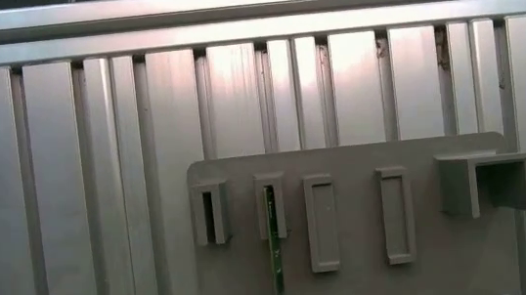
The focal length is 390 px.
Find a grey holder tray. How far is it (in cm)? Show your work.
Position in the image: (397, 227)
Opposite edges: (200, 285), (516, 254)
Span in pixels = sqrt((516 - 200)**2 + (285 - 254)**2) = 318 px
Real span ~ 20.5 cm
Distance = focal length * real span / span in pixels = 390 * 20.5 / 318 = 25.1 cm
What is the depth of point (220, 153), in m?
0.252
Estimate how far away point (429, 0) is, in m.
0.259
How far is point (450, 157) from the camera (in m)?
0.235
